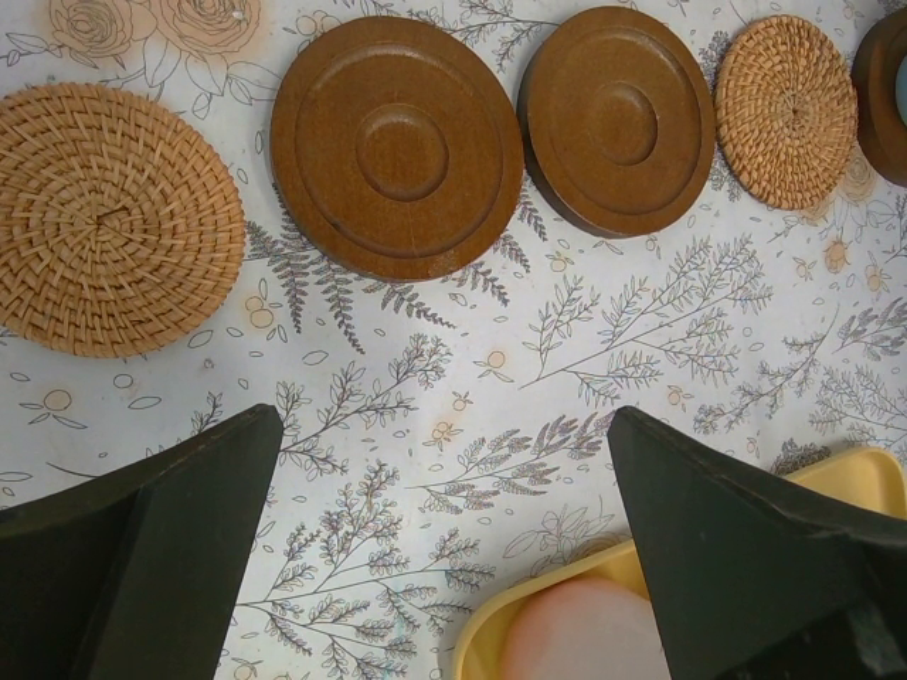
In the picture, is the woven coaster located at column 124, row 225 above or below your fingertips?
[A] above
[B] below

[A] above

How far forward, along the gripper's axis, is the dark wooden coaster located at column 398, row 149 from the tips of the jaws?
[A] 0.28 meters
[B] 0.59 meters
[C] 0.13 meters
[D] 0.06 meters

[C] 0.13 meters

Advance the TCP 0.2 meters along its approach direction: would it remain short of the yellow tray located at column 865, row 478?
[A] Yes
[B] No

[B] No

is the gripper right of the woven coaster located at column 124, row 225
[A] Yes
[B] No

[A] Yes

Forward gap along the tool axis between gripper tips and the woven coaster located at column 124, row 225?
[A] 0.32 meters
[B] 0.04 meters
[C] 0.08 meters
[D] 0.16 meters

[C] 0.08 meters

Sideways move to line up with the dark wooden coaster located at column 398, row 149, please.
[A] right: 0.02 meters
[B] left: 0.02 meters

[B] left: 0.02 meters

